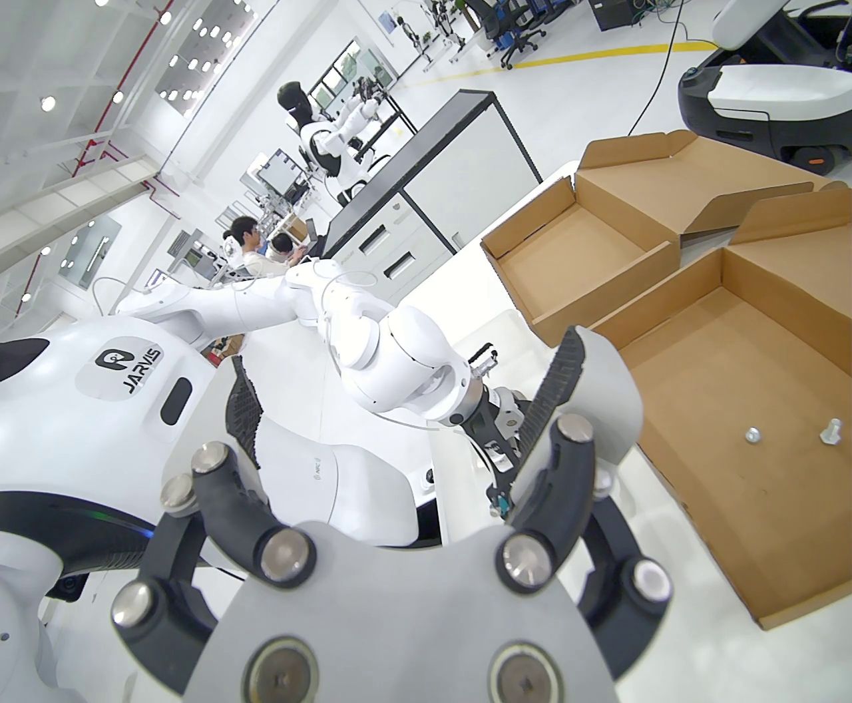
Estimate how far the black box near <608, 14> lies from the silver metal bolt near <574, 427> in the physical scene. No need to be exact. Somewhere around 4277 millimetres.
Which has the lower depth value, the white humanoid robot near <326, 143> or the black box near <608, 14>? It looks like the white humanoid robot is nearer.
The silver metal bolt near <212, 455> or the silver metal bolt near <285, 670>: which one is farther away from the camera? The more distant is the silver metal bolt near <212, 455>.
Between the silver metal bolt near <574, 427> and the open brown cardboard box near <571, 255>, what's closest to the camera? Pretty sure it's the silver metal bolt.
